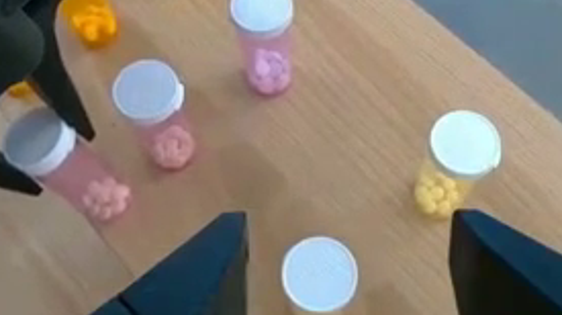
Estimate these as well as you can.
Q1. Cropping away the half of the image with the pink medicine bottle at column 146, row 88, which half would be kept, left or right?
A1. right

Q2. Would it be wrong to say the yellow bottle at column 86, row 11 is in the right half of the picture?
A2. yes

